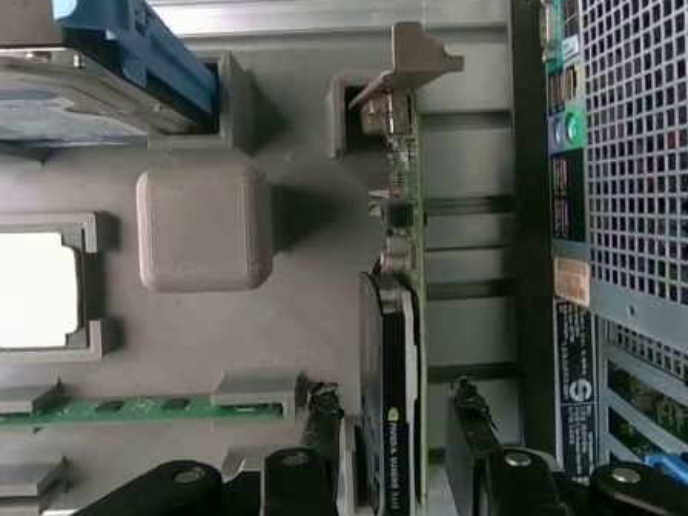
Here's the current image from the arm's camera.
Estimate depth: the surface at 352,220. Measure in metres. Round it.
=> Around 0.28 m.
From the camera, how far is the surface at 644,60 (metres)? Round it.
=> Maybe 0.18 m.
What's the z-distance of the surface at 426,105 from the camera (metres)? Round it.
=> That's 0.28 m.
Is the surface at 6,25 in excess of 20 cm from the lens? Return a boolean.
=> false
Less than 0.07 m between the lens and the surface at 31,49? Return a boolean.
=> false
